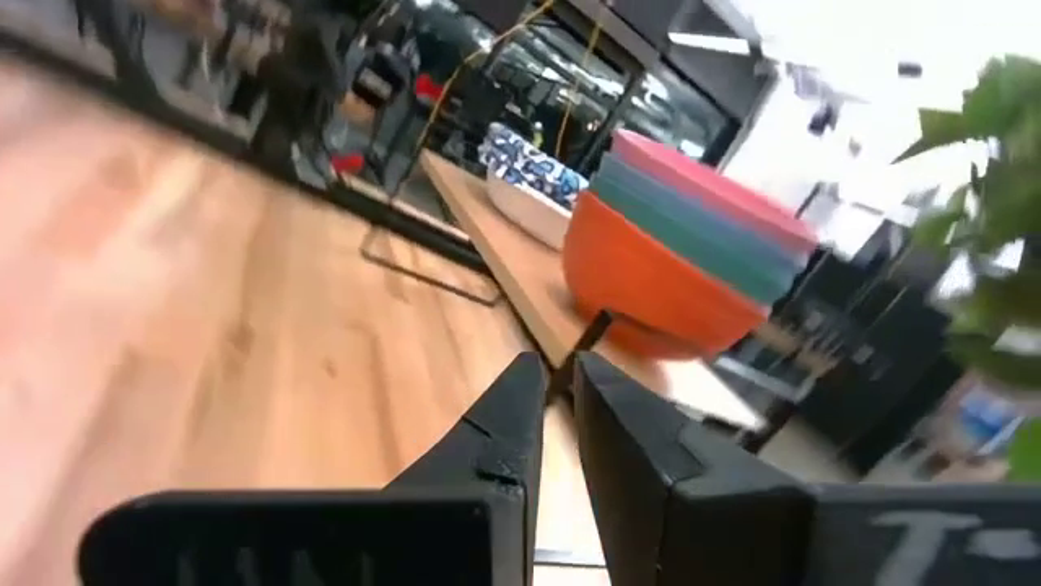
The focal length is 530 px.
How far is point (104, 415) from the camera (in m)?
0.246
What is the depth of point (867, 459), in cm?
353.6
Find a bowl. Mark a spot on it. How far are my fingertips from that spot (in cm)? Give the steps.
Where the fingertips would meet: pixel (569, 383), depth ≈ 10.9 cm
Bowl: pixel (627, 277), depth ≈ 32.1 cm
Ahead = object depth − fingertip depth = 32.1 − 10.9 = 21.2 cm
Right of the fingertips ≈ 5.5 cm
Down from the fingertips ≈ -2.8 cm
Straight-line distance = √(ahead² + right² + down²) = √(21.2² + 5.5² + (-2.8)²) = 22.1 cm
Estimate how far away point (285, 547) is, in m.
0.034
